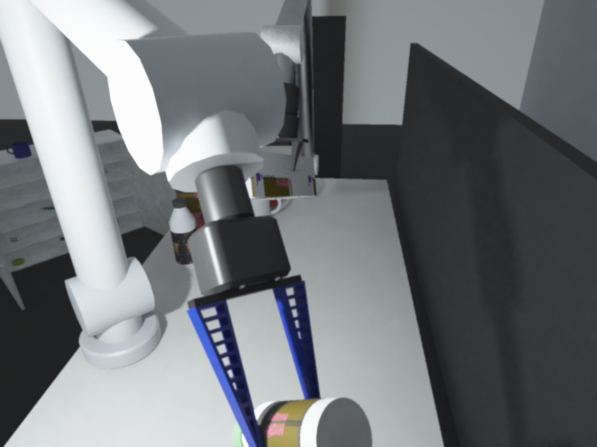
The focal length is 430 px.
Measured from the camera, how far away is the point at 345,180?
1.486 metres

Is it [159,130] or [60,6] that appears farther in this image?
[60,6]

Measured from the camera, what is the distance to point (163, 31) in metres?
0.356

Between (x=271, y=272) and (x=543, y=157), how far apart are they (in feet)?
0.954

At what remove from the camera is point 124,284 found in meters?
0.716

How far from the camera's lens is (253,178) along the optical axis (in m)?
0.673

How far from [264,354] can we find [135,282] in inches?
10.18

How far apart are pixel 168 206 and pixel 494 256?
99.38 inches

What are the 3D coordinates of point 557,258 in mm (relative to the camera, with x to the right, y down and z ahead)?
(231, 32, 381)

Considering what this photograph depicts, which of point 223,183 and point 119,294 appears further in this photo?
point 119,294

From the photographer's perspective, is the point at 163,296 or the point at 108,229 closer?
the point at 108,229

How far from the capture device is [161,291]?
0.935 meters

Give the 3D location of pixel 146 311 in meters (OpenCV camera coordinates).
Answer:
(-0.271, 0.156, 0.760)

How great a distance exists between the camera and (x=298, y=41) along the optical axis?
71.7 cm

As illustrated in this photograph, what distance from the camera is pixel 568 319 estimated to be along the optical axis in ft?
1.179

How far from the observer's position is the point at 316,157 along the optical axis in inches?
51.72

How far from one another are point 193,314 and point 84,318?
1.542ft
